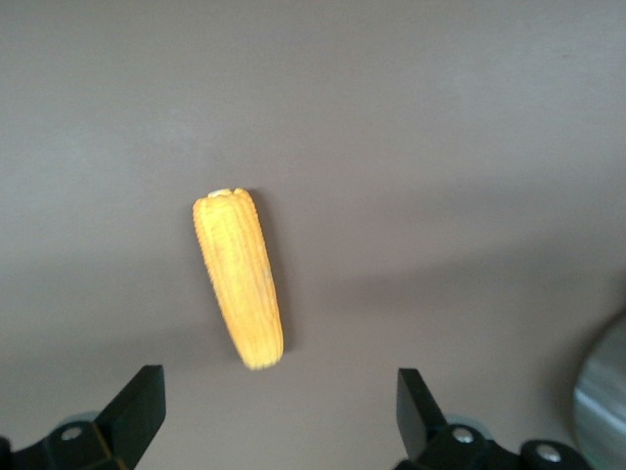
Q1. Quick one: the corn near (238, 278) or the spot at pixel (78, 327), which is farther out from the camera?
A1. the spot at pixel (78, 327)

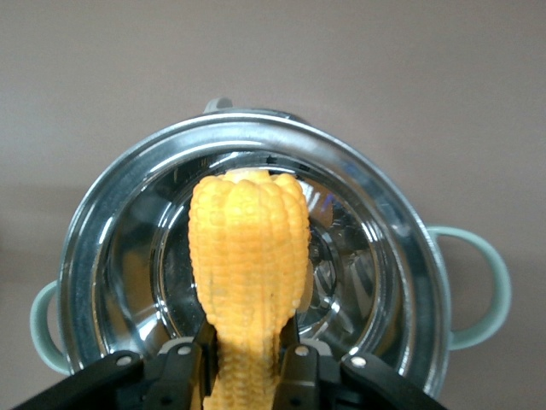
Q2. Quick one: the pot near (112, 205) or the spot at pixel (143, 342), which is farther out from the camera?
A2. the spot at pixel (143, 342)

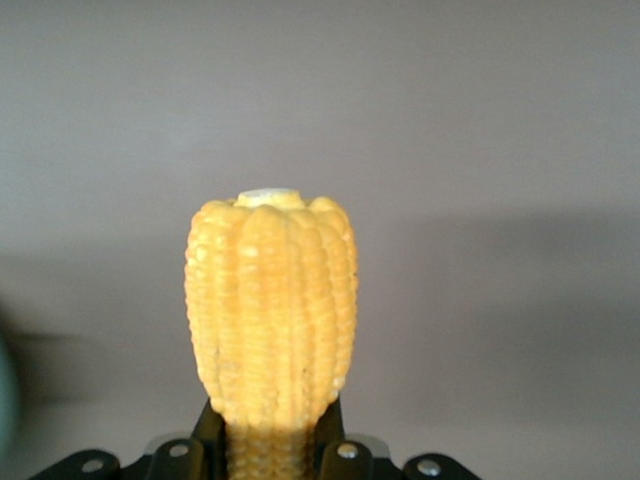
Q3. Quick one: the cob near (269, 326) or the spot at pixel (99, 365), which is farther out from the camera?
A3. the spot at pixel (99, 365)

